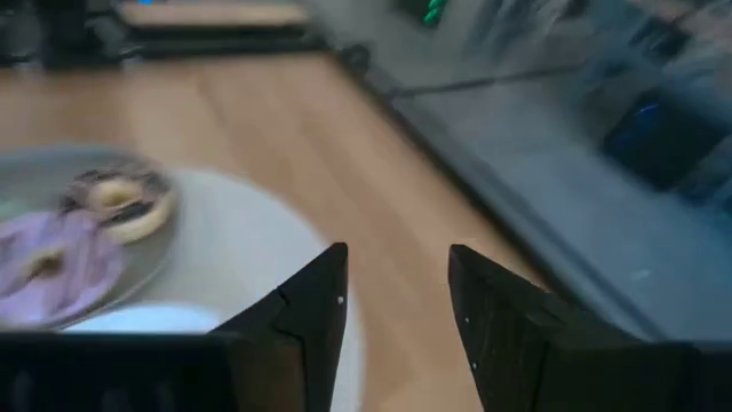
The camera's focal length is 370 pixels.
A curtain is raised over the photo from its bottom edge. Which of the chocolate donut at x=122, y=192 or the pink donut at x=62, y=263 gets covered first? the pink donut
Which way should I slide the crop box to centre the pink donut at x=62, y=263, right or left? left
